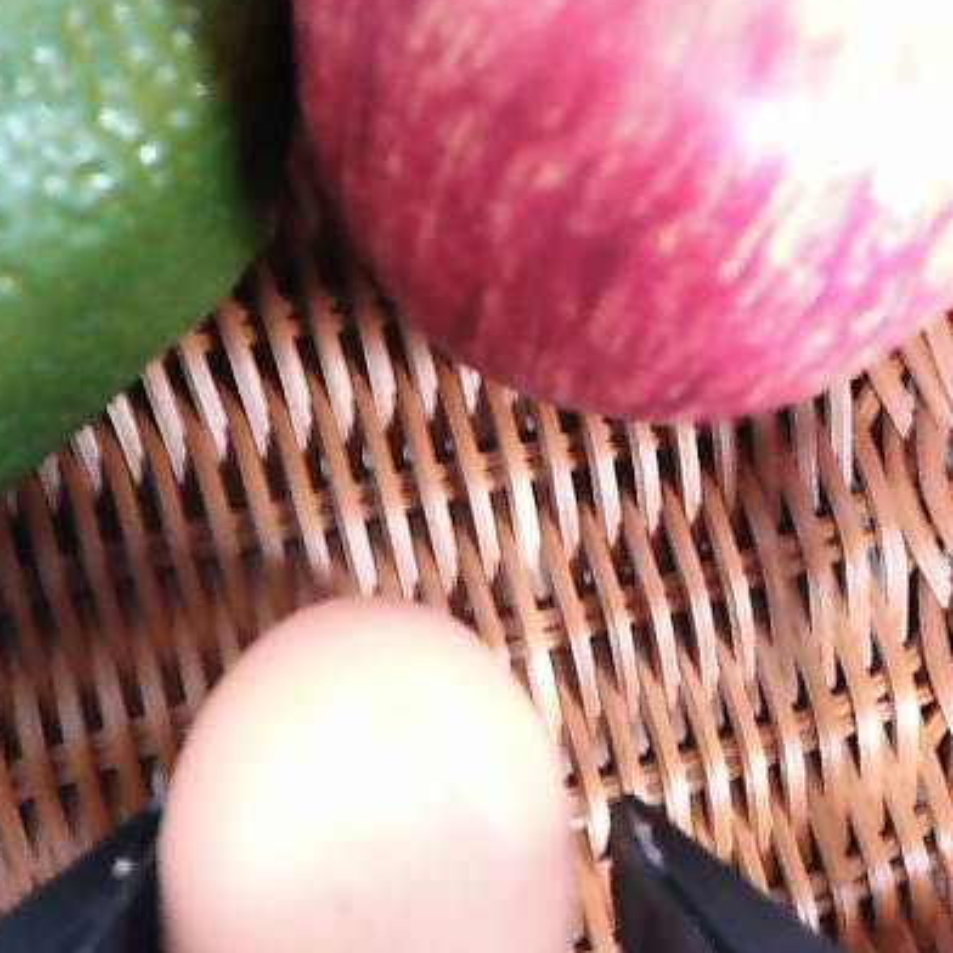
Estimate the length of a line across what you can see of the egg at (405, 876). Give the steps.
Actual size ≈ 4.0 cm
Endpoints: (159, 876), (572, 876)
Apparent size = 572 - 159 = 413 px
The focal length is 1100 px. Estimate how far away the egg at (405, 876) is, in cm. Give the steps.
Distance = focal length * actual size / apparent size = 1100 * 4.0 / 413 = 10.7 cm
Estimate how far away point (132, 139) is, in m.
0.09
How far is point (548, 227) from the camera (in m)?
0.07
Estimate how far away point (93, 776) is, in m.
0.14
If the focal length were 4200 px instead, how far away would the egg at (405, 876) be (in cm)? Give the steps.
Distance = focal length * actual size / apparent size = 4200 * 4.0 / 413 = 40.7 cm
